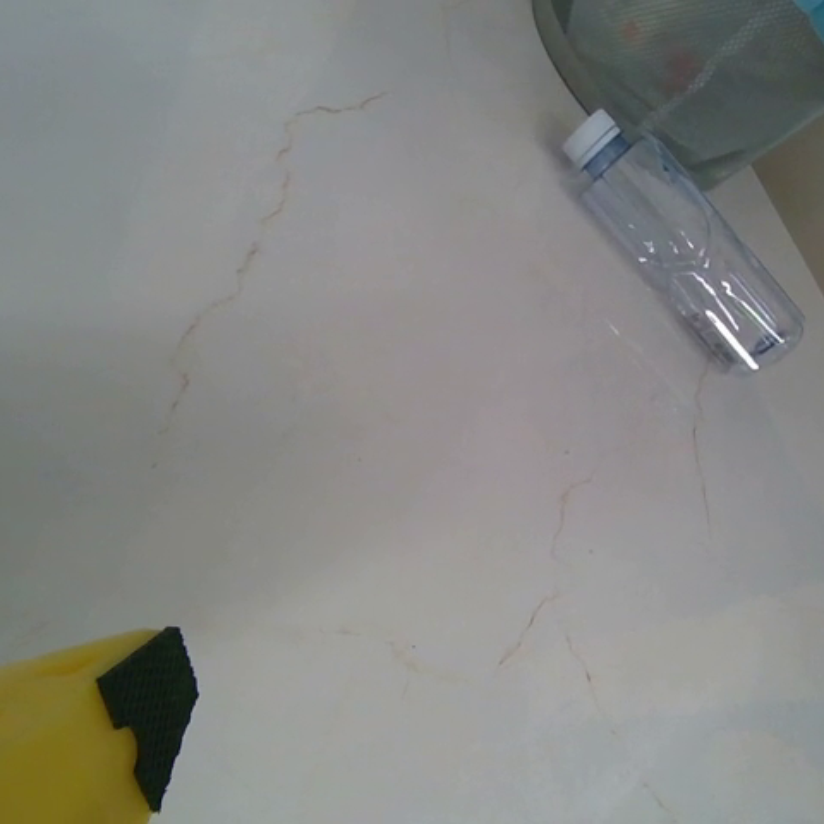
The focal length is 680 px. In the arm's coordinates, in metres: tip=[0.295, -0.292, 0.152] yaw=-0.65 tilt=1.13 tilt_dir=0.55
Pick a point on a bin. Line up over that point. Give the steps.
Bin: at (711, 88)
Where the gripper would land: (219, 746)
Offset right in the picture ≈ 0.198 m
Offset up in the picture ≈ 0.379 m
Picture right, in the arm's axes = (cos(yaw), sin(yaw)) = (cos(-0.65), sin(-0.65)) = (0.796, -0.605)
Picture up, in the arm's axes = (-sin(yaw), cos(yaw)) = (0.605, 0.796)
Move = offset right × picture right + offset up × picture up = 0.198 × (0.796, -0.605) + 0.379 × (0.605, 0.796) = (0.387, 0.182) m
New position = tip + move = (0.295, -0.292) + (0.387, 0.182) = (0.682, -0.110) m
Distance to move = √(0.387² + 0.182²) = 0.428 m
Lined up before moving (within 0.02 m)? 0.428 ≥ 0.02, so no
